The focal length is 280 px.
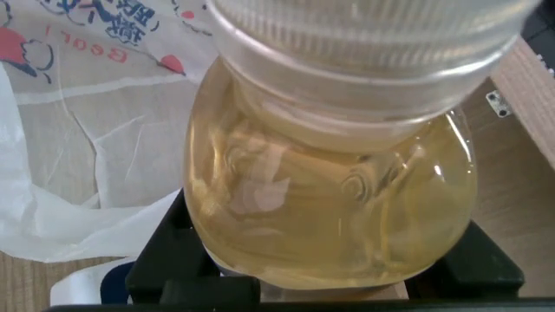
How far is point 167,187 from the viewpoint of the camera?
0.835 feet

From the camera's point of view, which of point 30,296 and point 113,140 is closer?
point 30,296

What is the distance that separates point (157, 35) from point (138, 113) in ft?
0.329

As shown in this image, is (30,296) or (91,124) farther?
(91,124)

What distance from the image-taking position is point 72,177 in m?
0.214

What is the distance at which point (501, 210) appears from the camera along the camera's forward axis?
0.303 metres

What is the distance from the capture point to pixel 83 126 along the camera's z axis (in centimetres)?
23.7

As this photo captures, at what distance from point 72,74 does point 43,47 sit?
0.029 m

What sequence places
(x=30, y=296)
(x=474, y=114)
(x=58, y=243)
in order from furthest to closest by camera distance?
(x=474, y=114) > (x=30, y=296) > (x=58, y=243)

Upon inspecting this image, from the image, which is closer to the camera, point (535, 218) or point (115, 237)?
point (115, 237)

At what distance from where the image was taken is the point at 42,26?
24.7 cm

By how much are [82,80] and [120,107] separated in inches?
1.49

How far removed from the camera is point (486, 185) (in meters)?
0.308

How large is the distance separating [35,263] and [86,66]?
171 millimetres

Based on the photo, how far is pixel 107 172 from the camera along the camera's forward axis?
0.230 m

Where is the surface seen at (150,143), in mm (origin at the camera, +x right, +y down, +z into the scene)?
(-119, -11, 266)

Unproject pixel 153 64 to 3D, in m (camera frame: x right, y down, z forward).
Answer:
(-0.134, -0.099, 0.305)

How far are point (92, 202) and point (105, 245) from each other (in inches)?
3.53

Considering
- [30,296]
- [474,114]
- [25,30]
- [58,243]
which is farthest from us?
[474,114]

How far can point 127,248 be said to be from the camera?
0.472 feet

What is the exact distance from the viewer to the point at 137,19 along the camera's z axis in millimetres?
296

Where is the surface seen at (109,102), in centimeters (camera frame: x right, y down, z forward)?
(-15.3, -4.9, 25.8)
